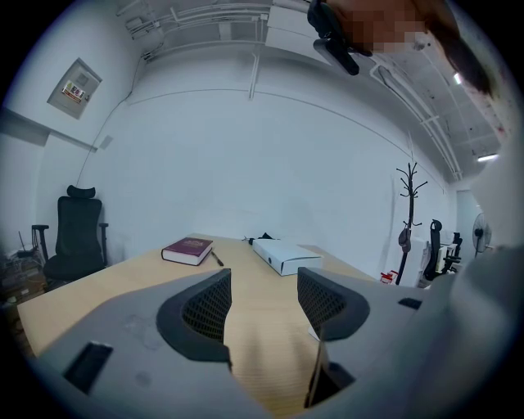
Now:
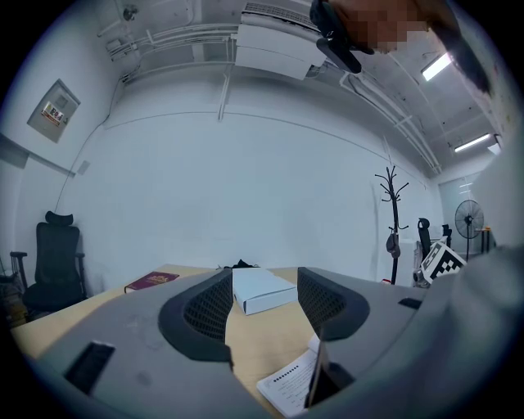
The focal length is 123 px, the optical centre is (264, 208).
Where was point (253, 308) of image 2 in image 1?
[287, 269]
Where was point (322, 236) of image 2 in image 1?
[341, 220]
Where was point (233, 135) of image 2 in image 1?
[264, 114]
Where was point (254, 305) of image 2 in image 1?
[288, 267]
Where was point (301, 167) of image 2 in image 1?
[328, 151]
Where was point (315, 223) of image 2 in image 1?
[336, 207]
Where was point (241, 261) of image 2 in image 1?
[265, 234]
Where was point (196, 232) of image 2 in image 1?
[225, 204]
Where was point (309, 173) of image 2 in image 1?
[334, 158]
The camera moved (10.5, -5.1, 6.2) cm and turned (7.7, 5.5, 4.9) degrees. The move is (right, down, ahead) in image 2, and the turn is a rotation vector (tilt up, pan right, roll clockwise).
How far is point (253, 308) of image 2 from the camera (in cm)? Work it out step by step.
Match in image 1: (287, 269)
Lens distortion: too large to triangulate
Estimated depth ≈ 34.2 cm
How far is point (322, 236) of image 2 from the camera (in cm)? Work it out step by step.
Match in image 1: (341, 220)
Lens distortion: too large to triangulate
Estimated depth ≈ 97.5 cm
